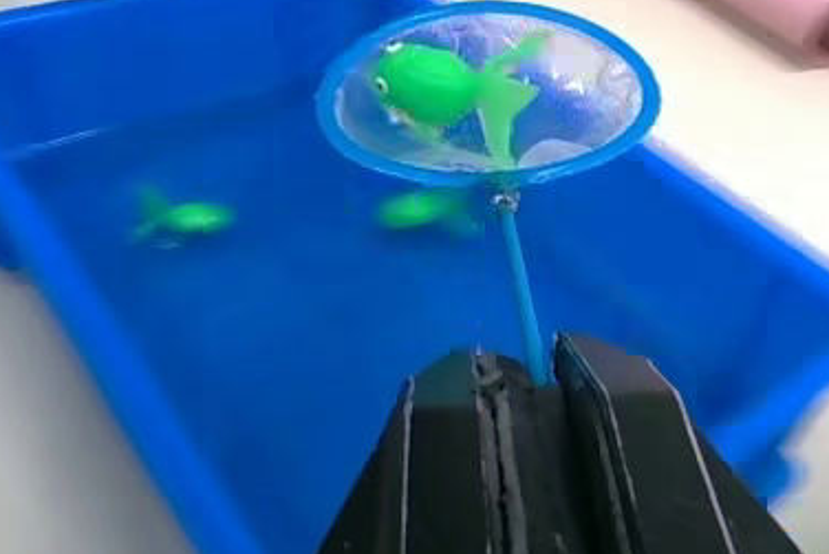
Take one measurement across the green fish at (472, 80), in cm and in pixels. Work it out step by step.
Actual size ≈ 3.7 cm
Opposite edges: (385, 51), (531, 101)
Size in pixels = √((531 − 385)² + (101 − 51)²) = 154 px
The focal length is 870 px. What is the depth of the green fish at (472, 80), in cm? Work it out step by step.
Distance from the camera = focal length × actual size / size in pixels = 870 × 3.7 / 154 = 20.9 cm
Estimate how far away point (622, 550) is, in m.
0.06
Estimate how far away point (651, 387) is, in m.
0.07
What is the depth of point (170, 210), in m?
0.34
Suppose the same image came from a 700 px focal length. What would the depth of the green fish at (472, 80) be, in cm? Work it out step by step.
Distance from the camera = focal length × actual size / size in pixels = 700 × 3.7 / 154 = 16.8 cm
